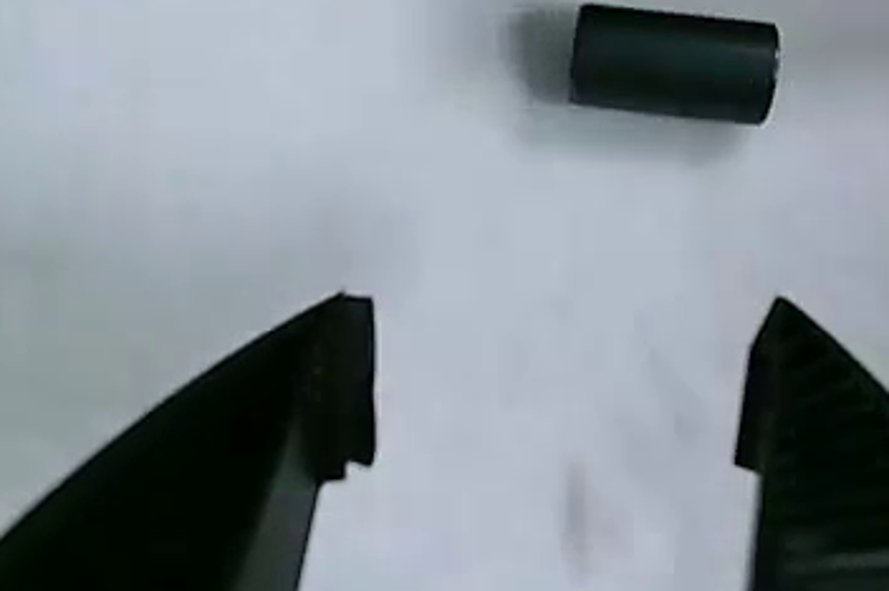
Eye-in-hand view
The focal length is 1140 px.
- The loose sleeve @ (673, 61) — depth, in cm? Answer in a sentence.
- The loose sleeve @ (673, 61) has a depth from the camera of 19.8 centimetres.
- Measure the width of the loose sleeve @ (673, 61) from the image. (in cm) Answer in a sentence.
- The true width of the loose sleeve @ (673, 61) is 1.8 centimetres.
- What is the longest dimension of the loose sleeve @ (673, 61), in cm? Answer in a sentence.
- The actual length of the loose sleeve @ (673, 61) is close to 3.5 centimetres.
